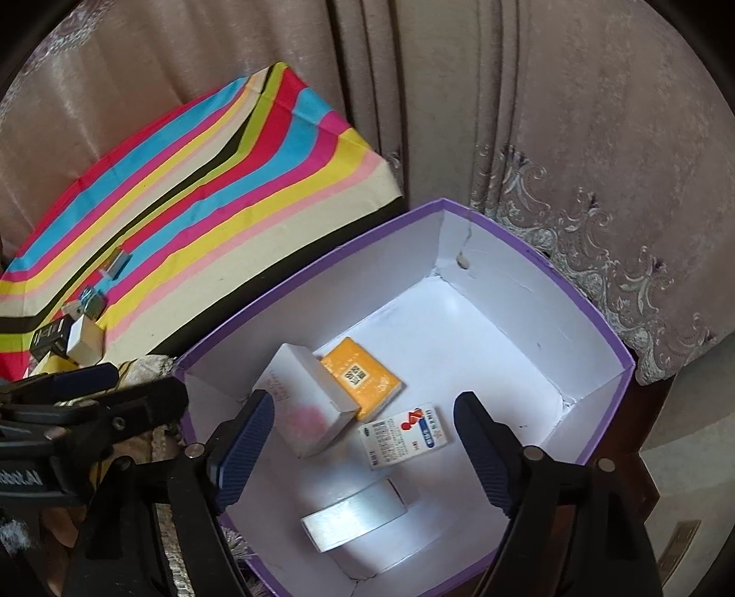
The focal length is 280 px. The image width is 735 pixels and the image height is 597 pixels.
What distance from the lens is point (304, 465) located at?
0.245 metres

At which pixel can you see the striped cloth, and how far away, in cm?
[207,207], 33.7 cm

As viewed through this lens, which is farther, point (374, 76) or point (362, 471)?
point (374, 76)

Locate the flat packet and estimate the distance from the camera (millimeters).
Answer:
(363,379), 259 millimeters

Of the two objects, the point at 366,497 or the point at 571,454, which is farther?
the point at 366,497

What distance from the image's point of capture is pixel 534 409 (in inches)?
9.61

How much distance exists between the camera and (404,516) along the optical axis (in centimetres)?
21.0

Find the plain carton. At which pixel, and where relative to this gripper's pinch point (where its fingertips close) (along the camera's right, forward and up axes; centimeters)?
[356,517], offset (-0.6, 5.4, -12.3)

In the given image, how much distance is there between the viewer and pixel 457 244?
0.949 feet

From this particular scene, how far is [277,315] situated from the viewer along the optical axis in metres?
0.238

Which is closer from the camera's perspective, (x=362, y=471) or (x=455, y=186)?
(x=362, y=471)

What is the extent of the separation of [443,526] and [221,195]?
1.592ft

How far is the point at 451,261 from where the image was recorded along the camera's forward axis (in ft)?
1.029

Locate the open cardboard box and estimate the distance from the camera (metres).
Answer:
[542,276], 0.213 metres

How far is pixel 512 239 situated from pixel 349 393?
8.09 inches

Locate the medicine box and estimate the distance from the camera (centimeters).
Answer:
(404, 434), 21.8 centimeters

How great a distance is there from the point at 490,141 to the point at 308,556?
3.482ft

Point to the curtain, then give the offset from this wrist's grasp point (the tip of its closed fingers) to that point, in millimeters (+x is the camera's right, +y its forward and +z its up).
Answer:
(574, 138), offset (578, 362, 524)

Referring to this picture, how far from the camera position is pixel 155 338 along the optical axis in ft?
0.727

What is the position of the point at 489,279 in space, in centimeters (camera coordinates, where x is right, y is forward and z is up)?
(13.4, 27.9, 3.9)

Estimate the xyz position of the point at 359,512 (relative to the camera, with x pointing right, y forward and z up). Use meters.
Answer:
(-0.002, 0.186, -0.155)

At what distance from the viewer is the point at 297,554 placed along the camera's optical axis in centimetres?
15.9

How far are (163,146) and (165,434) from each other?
65.1 centimetres
